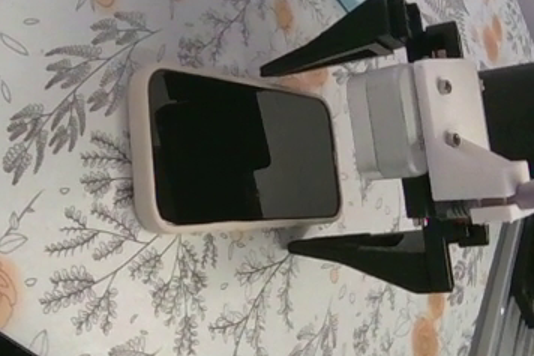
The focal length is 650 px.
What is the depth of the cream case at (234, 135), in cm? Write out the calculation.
True size ≈ 7.4 cm
Edge pixels: (231, 79), (239, 227)
Apparent size = sqrt((239 - 231)^2 + (227 - 79)^2) = 148 px
Depth = focal length * true size / apparent size = 650 * 7.4 / 148 = 32.5 cm
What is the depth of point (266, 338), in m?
0.328
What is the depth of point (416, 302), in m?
0.455
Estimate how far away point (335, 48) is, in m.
0.316
